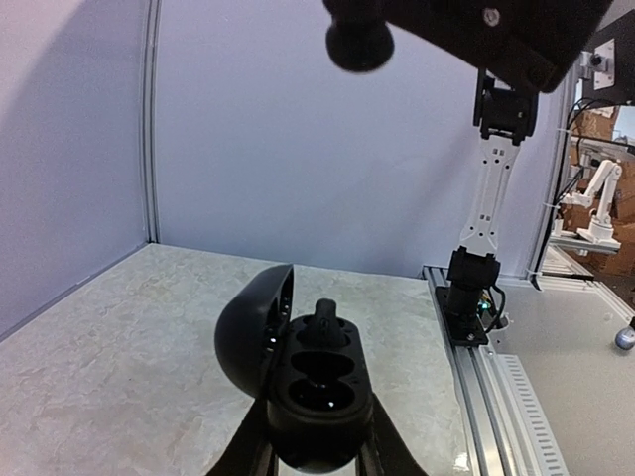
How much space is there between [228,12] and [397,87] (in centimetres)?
44.2

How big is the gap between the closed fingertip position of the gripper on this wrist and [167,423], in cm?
33.3

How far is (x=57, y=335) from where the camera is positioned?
426 millimetres

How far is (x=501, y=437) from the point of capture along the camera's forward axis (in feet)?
1.040

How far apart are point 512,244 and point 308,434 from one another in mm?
834

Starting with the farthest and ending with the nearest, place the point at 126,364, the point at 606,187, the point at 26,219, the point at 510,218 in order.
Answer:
the point at 606,187 > the point at 510,218 > the point at 26,219 > the point at 126,364

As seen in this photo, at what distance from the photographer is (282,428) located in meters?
0.062

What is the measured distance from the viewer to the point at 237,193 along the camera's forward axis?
2.672 feet

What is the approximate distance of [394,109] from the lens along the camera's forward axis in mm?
694

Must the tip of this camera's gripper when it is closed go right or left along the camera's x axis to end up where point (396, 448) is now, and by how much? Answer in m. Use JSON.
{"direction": "right", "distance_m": 0.018}

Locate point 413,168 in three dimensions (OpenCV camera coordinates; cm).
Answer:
(22.0, -14.6, 72.6)

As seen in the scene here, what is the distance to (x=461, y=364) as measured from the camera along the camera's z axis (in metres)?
0.458

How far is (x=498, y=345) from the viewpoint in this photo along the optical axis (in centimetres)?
49.7

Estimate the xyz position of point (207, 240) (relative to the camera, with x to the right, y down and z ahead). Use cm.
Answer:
(-28.5, 1.8, 87.1)

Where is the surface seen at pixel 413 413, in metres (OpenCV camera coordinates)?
(0.123, 0.224, 0.369)

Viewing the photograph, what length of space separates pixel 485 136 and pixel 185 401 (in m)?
0.532

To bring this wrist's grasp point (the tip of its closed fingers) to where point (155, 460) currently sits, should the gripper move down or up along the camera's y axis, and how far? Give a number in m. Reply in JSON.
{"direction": "down", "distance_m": 0.186}

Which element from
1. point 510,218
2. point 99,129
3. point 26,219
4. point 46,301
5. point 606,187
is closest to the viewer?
point 26,219

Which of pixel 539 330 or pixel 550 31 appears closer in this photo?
pixel 550 31

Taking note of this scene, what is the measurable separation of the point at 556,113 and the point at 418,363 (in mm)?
643

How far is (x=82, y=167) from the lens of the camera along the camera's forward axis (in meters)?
0.597

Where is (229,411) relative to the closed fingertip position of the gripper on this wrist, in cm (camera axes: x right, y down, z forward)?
(-10.2, 16.0, 26.6)

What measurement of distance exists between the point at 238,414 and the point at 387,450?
354 mm

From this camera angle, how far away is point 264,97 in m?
0.730

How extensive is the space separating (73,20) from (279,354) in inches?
30.10

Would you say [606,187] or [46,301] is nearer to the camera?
[46,301]

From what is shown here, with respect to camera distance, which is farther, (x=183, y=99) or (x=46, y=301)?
(x=183, y=99)
